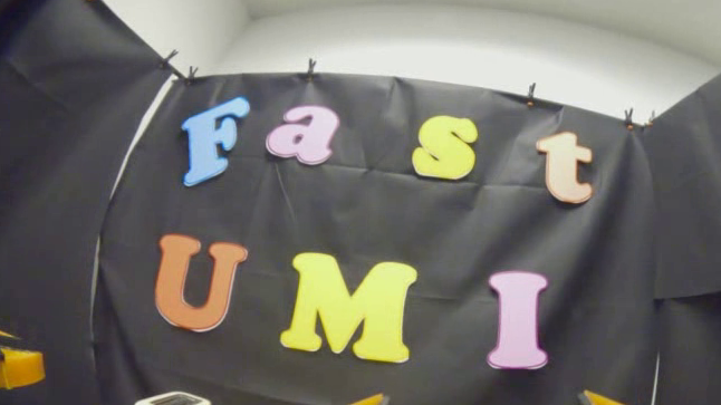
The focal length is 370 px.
The estimated depth of the point at (x=281, y=41) from the camera is 2.507 m.
The Euclidean distance from the point at (x=616, y=253) to the point at (x=374, y=186) measures 0.790 m.
Looking at the point at (x=545, y=116) and the point at (x=616, y=253), the one further back is the point at (x=545, y=116).
Measured point to point, the point at (x=376, y=344) and the point at (x=281, y=41) are 2.549 m apart.
From the viewpoint of this photo, the point at (x=374, y=186) is 1.151 m away.
The vector from the point at (x=269, y=308) to the point at (x=545, y=116) has a length of 1.202 m.
The point at (x=269, y=308) and the point at (x=269, y=89) differ in depth, and the closer of them is the point at (x=269, y=308).
In camera coordinates, the point at (x=376, y=344) has a depth of 0.911 m.
